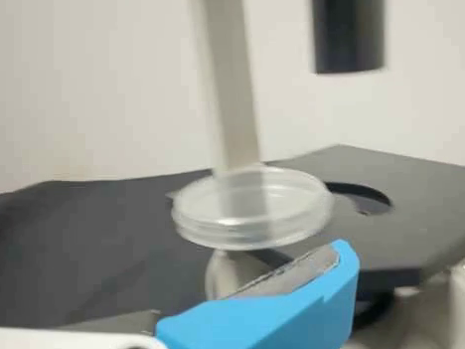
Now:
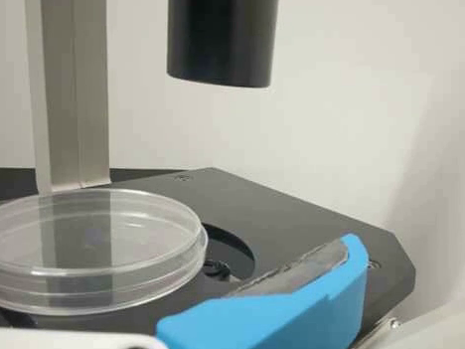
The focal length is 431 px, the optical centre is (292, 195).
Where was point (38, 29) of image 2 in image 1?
[204, 68]
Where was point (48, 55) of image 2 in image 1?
[211, 85]
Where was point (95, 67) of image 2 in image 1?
[240, 89]
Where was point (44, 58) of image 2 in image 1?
[209, 87]
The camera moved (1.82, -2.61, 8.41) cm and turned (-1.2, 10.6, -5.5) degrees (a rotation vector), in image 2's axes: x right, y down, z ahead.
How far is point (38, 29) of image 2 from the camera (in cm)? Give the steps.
Same point in image 1: (204, 68)
Lens distortion: small
Without the rotation = (204, 68) rotated by (1.2, -10.6, 5.5) degrees = (130, 38)
Parallax in x = 130 - 38 = 92 px
Pixels from centre = 130 - 292 = -162 px
Depth = (focal length * move right - pixels from centre * move ahead) / parallax = (431 * 1.82 - (-162) * 8.41) / 92 = (784.42 - (-1362.42)) / 92 = 2146.84 / 92 = 23.3 cm
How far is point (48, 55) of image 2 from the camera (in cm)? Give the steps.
Same point in image 1: (211, 85)
Lens distortion: small
Without the rotation = (211, 85) rotated by (1.2, -10.6, 5.5) degrees = (136, 58)
Parallax in x = 136 - 48 = 88 px
Pixels from centre = 136 - 292 = -156 px
Depth = (focal length * move right - pixels from centre * move ahead) / parallax = (431 * 1.82 - (-156) * 8.41) / 88 = (784.42 - (-1311.96)) / 88 = 2096.38 / 88 = 23.8 cm
